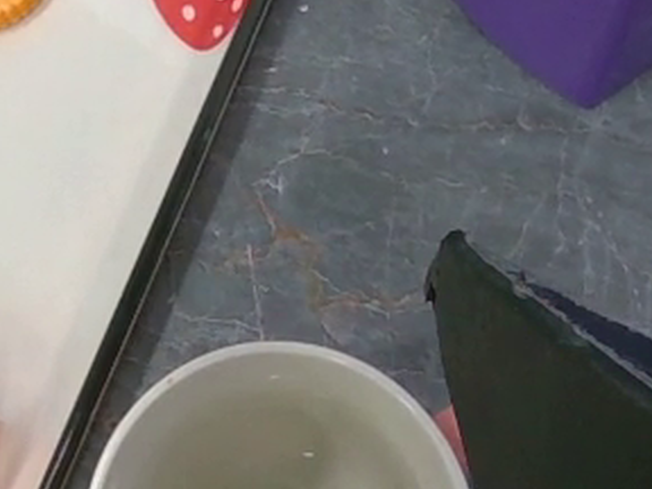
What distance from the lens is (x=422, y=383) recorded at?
0.319 meters

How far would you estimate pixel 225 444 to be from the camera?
269 millimetres

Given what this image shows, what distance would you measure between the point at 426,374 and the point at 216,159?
10.0 centimetres

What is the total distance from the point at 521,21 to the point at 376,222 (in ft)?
0.269

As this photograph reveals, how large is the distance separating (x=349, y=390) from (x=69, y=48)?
0.612 feet

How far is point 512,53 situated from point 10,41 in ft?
0.597

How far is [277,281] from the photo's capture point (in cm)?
32.8

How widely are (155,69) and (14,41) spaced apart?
56 mm

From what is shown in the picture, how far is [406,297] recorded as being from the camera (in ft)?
1.071

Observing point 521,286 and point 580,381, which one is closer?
point 580,381

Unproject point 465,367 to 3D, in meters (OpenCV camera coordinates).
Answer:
(0.018, 0.016, 0.139)

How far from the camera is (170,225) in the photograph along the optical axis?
0.319m

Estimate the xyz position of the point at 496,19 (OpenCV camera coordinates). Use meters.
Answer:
(0.057, -0.077, 0.340)

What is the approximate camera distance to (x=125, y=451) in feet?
0.706

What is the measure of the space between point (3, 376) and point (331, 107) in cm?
14.5

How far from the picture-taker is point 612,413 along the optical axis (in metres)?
0.096

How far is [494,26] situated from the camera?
34.4cm

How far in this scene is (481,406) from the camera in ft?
0.439

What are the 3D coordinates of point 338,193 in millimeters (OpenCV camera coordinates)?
(3, -18, 336)
